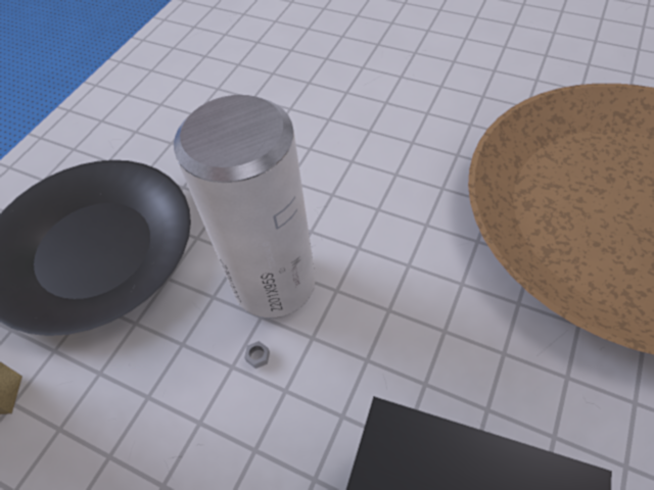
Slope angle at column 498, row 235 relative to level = 31°
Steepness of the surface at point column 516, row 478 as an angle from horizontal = 0°
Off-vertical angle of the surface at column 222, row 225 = 0°
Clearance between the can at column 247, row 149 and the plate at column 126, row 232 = 33 millimeters
